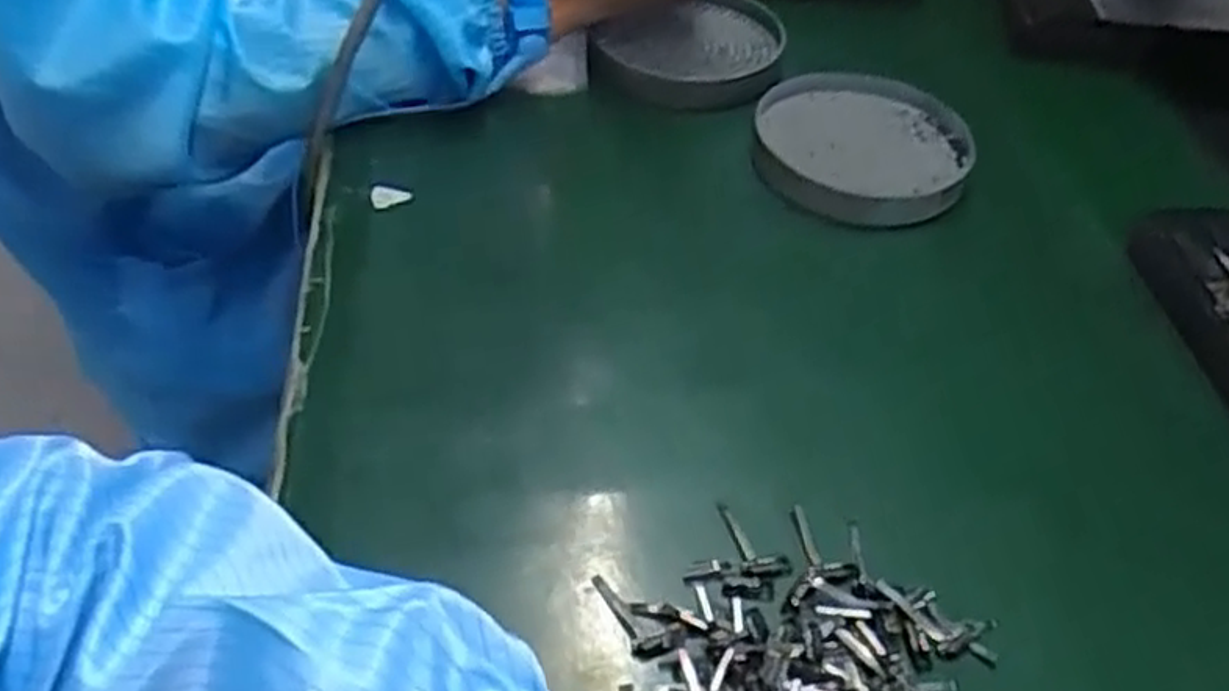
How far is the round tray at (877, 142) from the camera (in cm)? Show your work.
Opposite edges: (752, 150), (976, 150)
Real size: about 12.1 cm
Size in pixels = 976 - 752 = 224 px
Focal length: about 1060 px
Distance = focal length * real size / size in pixels = 1060 * 12.1 / 224 = 57.3 cm
